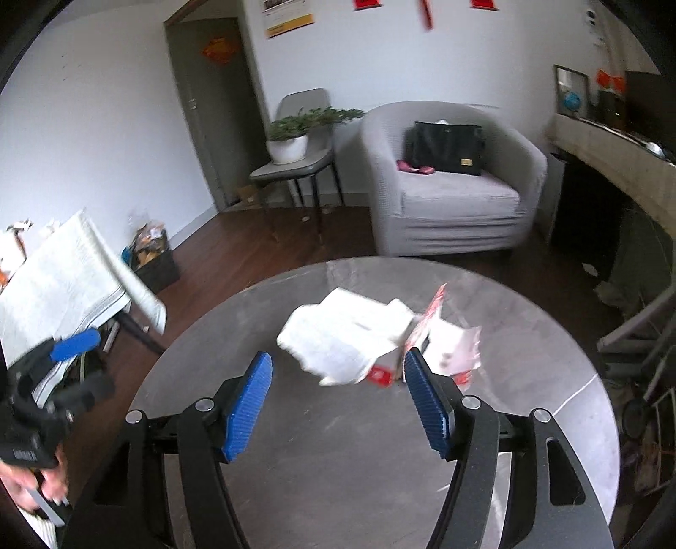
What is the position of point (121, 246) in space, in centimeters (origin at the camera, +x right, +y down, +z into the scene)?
(-155.7, -27.5, 138.3)

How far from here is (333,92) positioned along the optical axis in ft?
3.886

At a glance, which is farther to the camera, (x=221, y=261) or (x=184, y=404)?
(x=221, y=261)

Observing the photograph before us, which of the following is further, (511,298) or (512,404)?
(511,298)

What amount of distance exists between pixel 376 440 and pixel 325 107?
1.506 metres

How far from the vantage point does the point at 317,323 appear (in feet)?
0.593

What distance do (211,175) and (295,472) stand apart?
2.426 meters

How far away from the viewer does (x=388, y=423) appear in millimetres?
169

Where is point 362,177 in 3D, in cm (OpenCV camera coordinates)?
(15.7, -66.2, 150.2)

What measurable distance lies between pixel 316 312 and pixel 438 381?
123 millimetres

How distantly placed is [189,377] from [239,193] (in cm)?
213.8

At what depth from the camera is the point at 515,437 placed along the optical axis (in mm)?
53

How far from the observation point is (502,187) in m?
0.796

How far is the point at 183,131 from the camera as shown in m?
1.634

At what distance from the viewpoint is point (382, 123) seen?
92.7cm

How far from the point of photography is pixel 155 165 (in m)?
1.494

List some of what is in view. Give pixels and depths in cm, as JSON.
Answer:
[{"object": "torn red-and-white package", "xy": [444, 351], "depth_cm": 20.3}]

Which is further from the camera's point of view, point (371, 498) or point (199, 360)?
point (199, 360)
